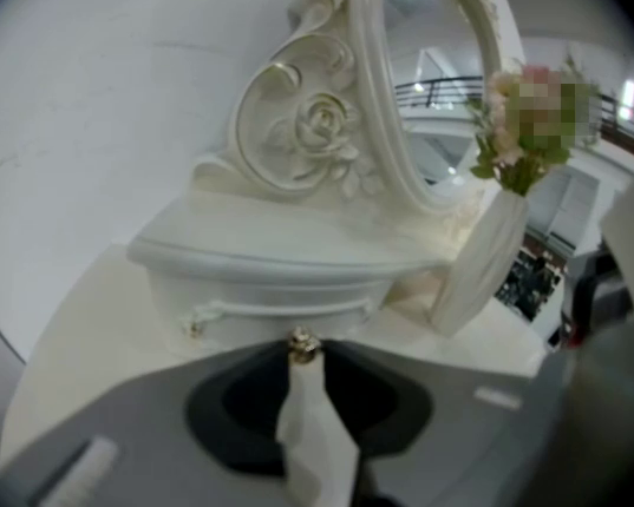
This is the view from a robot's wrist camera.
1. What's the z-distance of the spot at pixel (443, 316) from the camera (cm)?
21.1 cm, roughly.
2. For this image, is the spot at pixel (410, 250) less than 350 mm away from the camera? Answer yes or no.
Yes.
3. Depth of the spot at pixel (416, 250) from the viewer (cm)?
Its depth is about 20.8 cm.
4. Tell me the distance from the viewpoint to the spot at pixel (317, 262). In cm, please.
The camera is 10.0 cm from the spot at pixel (317, 262).
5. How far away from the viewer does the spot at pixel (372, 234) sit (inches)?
It's about 8.5 in away.
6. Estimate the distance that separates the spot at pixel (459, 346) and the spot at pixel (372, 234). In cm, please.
About 20.6 cm.
